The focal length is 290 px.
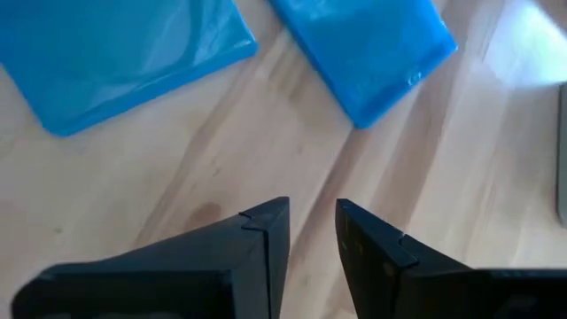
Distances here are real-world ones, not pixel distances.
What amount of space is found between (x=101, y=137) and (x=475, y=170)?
0.309 m

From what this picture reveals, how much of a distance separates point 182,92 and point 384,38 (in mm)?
170

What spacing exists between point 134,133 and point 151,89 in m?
0.029

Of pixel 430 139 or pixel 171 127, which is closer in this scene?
pixel 171 127

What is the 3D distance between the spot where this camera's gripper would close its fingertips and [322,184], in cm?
10.8

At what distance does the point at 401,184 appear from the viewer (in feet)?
0.792

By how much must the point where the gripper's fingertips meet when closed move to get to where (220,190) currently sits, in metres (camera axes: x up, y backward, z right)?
(-0.001, -0.080, -0.055)

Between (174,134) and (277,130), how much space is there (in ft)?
0.230

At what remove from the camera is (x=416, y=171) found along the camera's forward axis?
0.816 ft

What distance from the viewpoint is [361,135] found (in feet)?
0.760

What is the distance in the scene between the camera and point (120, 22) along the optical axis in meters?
0.172

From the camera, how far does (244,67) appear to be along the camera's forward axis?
0.666 feet

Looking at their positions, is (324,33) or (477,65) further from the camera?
(477,65)

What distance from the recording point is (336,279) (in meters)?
0.212

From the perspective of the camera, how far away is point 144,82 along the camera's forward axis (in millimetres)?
175

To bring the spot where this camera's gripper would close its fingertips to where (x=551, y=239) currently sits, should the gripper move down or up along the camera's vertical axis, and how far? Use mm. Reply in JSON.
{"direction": "down", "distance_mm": 65}

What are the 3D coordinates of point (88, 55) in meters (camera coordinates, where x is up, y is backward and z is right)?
(0.061, -0.165, -0.116)

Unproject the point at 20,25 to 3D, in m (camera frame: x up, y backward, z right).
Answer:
(0.074, -0.155, -0.145)

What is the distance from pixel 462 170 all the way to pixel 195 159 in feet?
0.779

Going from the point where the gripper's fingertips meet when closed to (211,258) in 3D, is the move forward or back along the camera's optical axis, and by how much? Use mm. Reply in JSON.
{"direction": "back", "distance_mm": 59}

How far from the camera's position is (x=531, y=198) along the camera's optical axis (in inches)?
11.73

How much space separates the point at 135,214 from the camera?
0.171m

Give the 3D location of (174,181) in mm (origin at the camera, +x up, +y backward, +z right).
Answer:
(-13, -181, -71)
